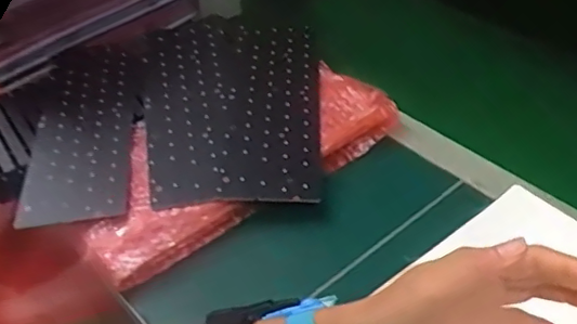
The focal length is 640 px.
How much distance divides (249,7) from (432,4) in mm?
263

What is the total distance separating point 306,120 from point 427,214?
6.13 inches

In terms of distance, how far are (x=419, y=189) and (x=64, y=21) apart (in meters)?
0.473

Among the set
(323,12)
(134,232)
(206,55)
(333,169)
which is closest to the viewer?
(134,232)

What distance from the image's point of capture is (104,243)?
54.4cm

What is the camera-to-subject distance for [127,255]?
53.0 cm

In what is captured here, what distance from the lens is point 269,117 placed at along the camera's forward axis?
64.9 cm

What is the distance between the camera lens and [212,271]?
54.3 centimetres

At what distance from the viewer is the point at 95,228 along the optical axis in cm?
55.3

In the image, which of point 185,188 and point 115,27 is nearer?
point 185,188

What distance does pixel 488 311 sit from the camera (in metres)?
0.383

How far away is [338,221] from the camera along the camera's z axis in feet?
1.839

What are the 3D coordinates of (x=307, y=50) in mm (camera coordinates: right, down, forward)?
(23, -131, 759)

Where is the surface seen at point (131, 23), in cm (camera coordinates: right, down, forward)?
(-20.4, -18.0, 83.7)

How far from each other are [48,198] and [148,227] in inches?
4.47

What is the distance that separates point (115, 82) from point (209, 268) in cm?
27.5

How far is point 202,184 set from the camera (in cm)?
58.9

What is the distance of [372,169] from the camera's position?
616 mm

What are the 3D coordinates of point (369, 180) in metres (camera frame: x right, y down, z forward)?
(0.076, 0.017, 0.599)

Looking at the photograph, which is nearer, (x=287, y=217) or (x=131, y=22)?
(x=287, y=217)

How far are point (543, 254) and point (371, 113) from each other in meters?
0.315

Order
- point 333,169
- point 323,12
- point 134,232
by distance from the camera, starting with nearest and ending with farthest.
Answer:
point 134,232 < point 333,169 < point 323,12

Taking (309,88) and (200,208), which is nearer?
(200,208)
